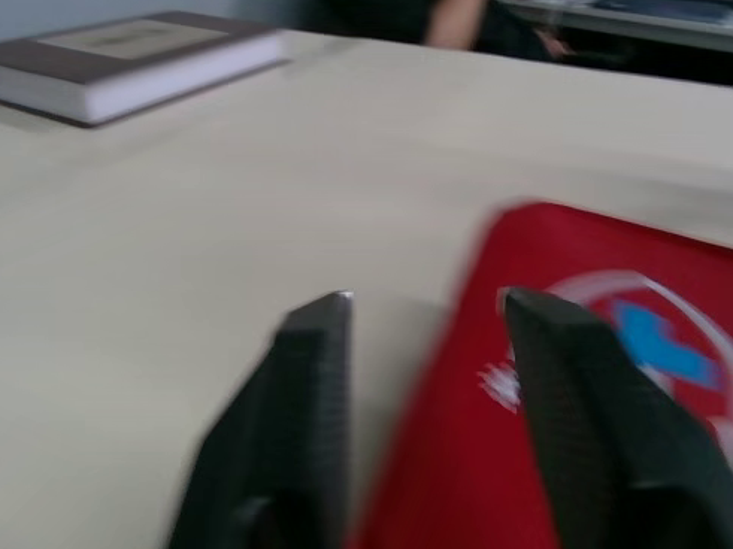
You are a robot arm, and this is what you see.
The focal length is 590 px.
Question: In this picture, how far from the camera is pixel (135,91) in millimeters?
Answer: 474

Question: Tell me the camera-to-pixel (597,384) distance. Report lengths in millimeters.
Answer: 67

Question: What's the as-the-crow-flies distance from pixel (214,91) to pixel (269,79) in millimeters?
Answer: 65

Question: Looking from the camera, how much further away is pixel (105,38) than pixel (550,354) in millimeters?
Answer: 483

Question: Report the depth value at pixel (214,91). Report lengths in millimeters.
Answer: 543

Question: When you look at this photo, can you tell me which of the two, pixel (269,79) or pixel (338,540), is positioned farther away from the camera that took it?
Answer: pixel (269,79)

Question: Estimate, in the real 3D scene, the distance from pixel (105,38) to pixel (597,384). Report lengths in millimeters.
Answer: 616

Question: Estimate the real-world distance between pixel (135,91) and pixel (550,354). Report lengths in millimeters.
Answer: 478

